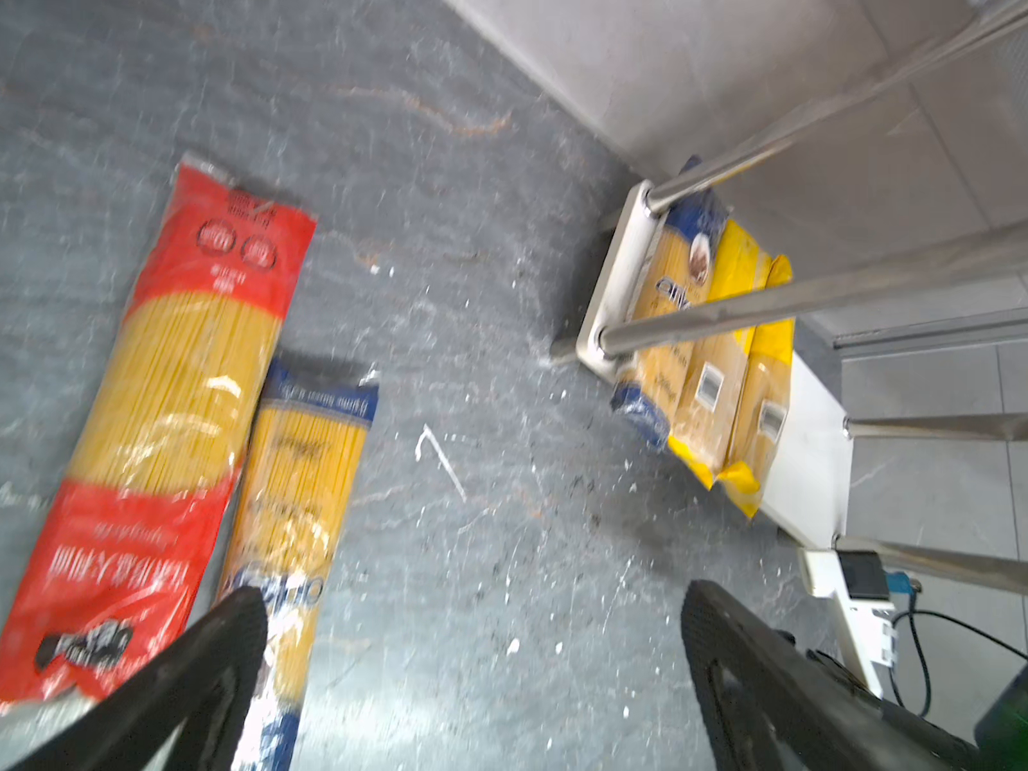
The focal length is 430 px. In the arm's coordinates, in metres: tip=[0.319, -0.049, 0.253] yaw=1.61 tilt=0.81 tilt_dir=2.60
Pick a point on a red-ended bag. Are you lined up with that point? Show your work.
Red-ended bag: pixel (128, 539)
Where the gripper would land if it went straight down: (305, 512)
Error right in the picture ≈ -0.087 m
Error up in the picture ≈ -0.008 m
Picture right, in the arm's axes = (cos(yaw), sin(yaw)) = (cos(1.61), sin(1.61)) = (-0.039, 0.999)
Picture up, in the arm's axes = (-sin(yaw), cos(yaw)) = (-0.999, -0.039)
Move = error right * picture right + error up * picture up = -0.087 * (-0.039, 0.999) + (-0.008) * (-0.999, -0.039) = (0.011, -0.087) m
Goal = tip + move = (0.319, -0.049) + (0.011, -0.087) = (0.330, -0.136) m
Distance to move = sqrt(0.011^2 + (-0.087)^2) = 0.088 m
Lined up (within 0.02 m)? 0.088 >= 0.02, so no
